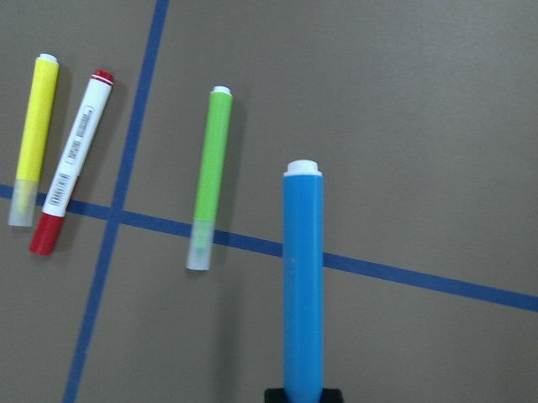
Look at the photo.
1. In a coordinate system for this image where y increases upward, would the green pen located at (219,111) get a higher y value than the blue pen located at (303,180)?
Yes
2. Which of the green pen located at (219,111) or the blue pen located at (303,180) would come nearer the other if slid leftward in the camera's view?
The blue pen
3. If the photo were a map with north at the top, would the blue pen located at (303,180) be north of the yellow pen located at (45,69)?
No
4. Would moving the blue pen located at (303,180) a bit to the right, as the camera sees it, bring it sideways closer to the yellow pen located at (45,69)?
No
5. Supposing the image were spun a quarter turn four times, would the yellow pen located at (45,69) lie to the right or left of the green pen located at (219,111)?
Left
